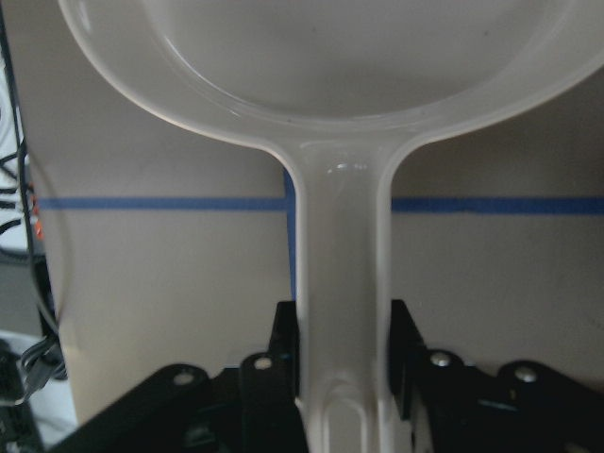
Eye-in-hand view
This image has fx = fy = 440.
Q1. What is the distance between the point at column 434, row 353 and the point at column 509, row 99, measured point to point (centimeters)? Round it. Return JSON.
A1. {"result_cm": 9}

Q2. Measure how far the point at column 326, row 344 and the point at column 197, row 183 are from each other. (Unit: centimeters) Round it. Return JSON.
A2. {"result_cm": 21}

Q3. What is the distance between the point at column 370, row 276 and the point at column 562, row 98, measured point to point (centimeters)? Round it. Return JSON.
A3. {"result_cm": 19}

